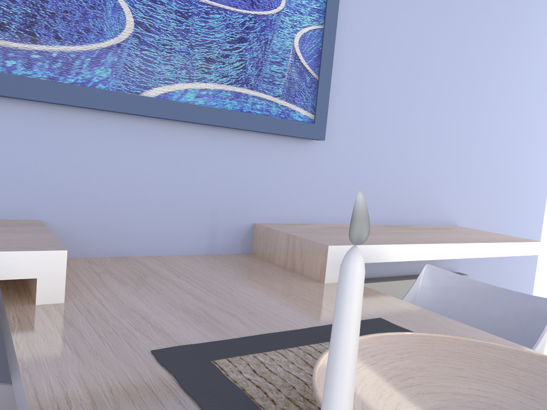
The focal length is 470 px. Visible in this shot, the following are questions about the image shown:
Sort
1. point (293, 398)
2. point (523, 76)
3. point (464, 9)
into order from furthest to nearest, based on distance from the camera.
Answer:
point (523, 76)
point (464, 9)
point (293, 398)

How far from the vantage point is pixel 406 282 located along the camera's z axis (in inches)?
90.2

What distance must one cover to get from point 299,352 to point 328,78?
49.8 inches

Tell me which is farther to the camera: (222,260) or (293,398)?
(222,260)

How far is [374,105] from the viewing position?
2144 millimetres

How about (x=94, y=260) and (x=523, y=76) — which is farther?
(x=523, y=76)

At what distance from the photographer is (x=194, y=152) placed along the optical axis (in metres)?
1.70

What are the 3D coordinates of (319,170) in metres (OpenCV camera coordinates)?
(0.20, -0.15, 2.02)

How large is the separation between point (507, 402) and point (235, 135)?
1296 millimetres

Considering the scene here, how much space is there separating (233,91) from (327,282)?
740 mm

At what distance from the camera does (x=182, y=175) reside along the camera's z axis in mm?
1685

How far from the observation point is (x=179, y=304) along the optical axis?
1.15 metres

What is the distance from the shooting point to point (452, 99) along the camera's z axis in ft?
7.98

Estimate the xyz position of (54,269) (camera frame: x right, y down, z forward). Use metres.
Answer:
(-0.49, 0.15, 1.06)

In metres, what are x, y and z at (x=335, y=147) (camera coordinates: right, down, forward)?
(0.27, -0.25, 2.05)

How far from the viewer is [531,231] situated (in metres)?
3.01

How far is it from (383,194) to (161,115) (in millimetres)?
1157

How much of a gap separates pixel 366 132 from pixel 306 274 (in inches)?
33.3

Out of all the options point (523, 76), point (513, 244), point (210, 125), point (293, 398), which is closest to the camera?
point (293, 398)

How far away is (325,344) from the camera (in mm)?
974

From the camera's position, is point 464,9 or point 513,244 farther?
point 464,9

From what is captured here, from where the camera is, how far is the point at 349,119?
2074mm

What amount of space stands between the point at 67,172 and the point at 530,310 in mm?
1432
